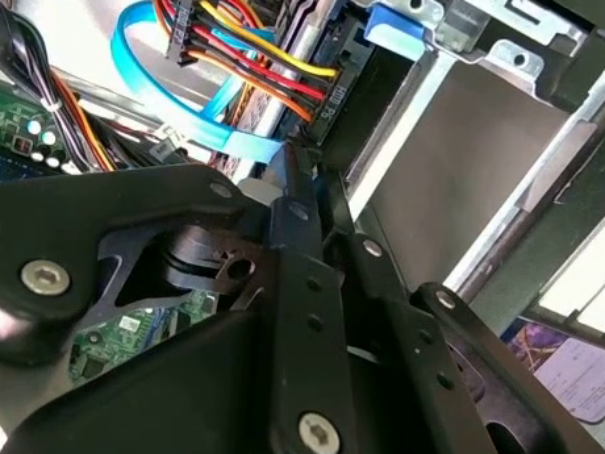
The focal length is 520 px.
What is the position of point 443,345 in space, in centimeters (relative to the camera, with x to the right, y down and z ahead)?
(2.6, 2.1, 9.7)

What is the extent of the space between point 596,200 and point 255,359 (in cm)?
12.9

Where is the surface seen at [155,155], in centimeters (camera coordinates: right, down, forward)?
(-7.6, -3.7, 26.5)

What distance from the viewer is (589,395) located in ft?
1.501

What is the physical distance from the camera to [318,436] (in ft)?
0.213

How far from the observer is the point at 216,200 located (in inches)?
4.22

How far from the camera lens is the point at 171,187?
10.3cm

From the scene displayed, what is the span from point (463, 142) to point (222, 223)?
16.9cm

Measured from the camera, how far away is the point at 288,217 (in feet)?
0.395

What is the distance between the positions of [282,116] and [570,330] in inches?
13.85

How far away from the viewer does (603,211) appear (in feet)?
0.539

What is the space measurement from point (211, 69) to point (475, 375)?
0.246 meters

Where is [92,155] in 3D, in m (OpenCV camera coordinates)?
(-0.108, -0.037, 0.260)

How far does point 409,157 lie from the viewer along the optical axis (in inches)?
11.80

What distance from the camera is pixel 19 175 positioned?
287mm

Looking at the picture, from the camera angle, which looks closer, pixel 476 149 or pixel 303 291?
pixel 303 291

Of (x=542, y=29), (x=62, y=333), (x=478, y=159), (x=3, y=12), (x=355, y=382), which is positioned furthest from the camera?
(x=478, y=159)

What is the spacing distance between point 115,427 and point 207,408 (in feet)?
0.043

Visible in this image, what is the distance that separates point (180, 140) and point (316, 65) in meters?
0.124

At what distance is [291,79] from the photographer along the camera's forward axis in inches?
5.99

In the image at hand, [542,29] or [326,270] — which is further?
[542,29]

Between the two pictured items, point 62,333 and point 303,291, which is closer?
point 62,333

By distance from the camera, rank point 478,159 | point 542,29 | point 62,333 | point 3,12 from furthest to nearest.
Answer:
point 478,159
point 3,12
point 542,29
point 62,333
